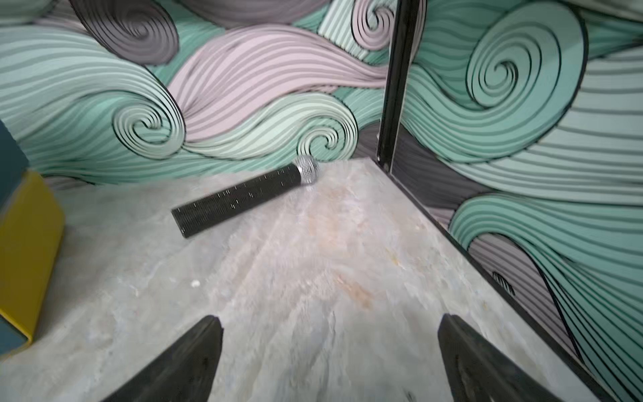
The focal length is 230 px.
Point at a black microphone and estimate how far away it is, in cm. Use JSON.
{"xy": [204, 212], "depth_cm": 29.6}
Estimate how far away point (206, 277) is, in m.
0.24
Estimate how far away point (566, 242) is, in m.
0.24
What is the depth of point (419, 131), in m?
0.44
